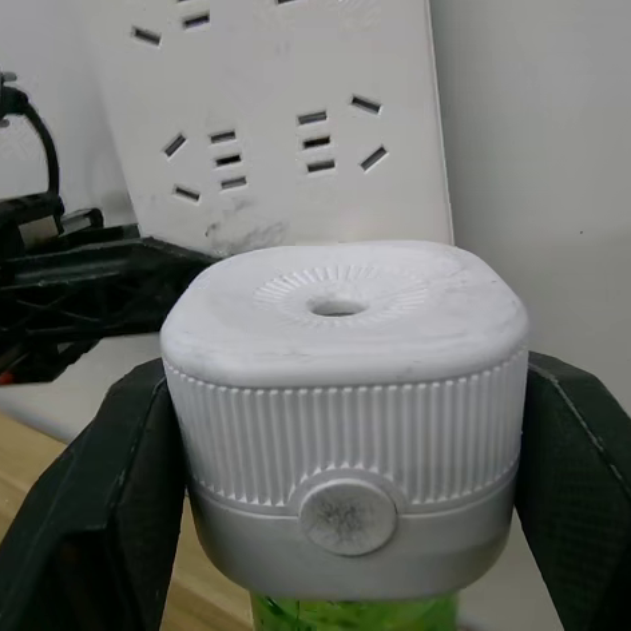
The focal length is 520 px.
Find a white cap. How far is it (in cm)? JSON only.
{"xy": [346, 377], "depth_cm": 6.5}
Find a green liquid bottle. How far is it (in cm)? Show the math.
Pixel: (346, 611)
Opposite edges: (253, 612), (456, 612)
Span in the image = 456 - 253 = 203 px
Actual span ≈ 3.4 cm
Depth = focal length · actual span / span in the image = 520 · 3.4 / 203 = 8.7 cm
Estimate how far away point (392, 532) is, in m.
0.070
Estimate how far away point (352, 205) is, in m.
0.131
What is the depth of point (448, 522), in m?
0.072
